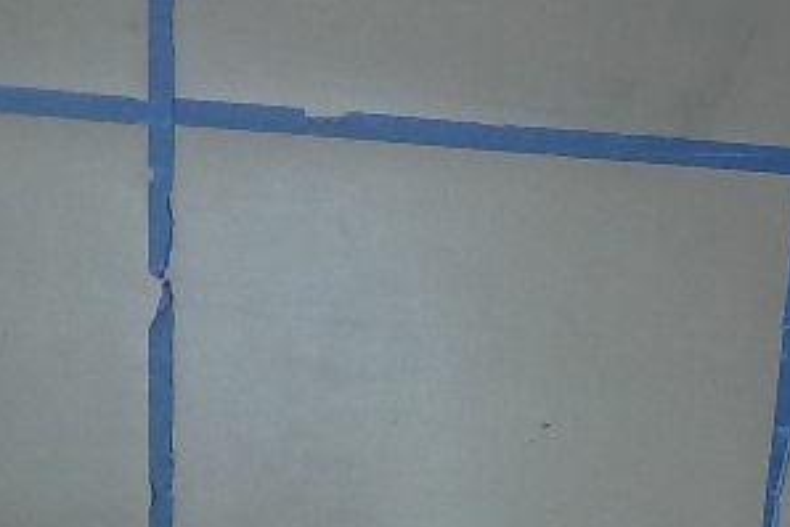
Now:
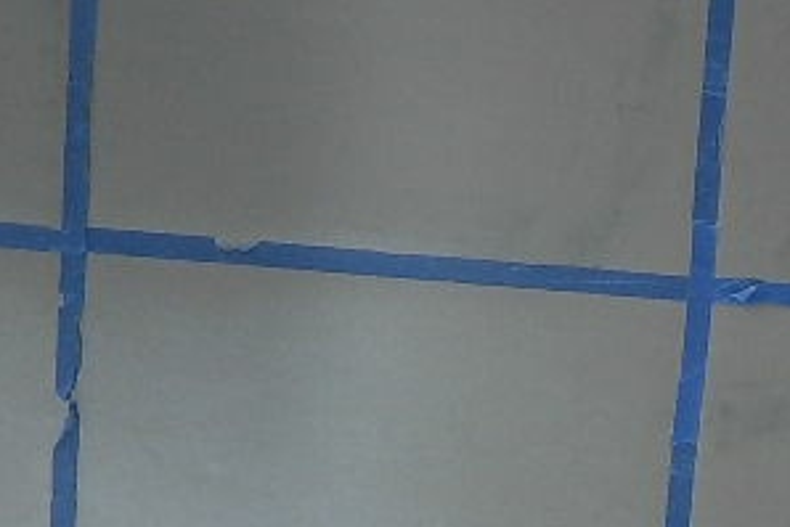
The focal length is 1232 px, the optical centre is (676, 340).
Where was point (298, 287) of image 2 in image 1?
[391, 160]
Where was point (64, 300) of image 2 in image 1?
[154, 175]
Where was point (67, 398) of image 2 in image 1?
[160, 276]
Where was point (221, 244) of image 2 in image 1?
[310, 116]
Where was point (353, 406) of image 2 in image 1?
[450, 286]
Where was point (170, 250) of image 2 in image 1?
[259, 121]
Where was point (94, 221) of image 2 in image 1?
[180, 91]
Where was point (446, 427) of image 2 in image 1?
[546, 309]
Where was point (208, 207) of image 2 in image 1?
[296, 76]
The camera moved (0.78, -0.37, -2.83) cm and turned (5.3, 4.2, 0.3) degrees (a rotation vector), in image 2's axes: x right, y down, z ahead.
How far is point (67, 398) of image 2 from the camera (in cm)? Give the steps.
Same point in image 1: (160, 276)
Lens distortion: small
With the camera's turn undone = (160, 276) rotated by (-5.3, -4.2, -0.3) degrees = (50, 393)
Parallax in x = 50 − 67 = -17 px
Pixels from centre = 50 − 676 = -626 px
Depth = (focal length × move right − pixels from centre × move ahead) / parallax = (1232 × 0.78 − (-626) × (-2.83)) / (-17) = (960.96 − 1771.58) / (-17) = -810.62 / (-17) = 47.7 cm
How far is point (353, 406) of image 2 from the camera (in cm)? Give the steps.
Same point in image 1: (450, 286)
Lens distortion: small
With the camera's turn undone = (450, 286) rotated by (-5.3, -4.2, -0.3) degrees = (355, 402)
Parallax in y = 402 − 406 = -4 px, too small to triangulate
Estimated depth ≈ 48.9 cm
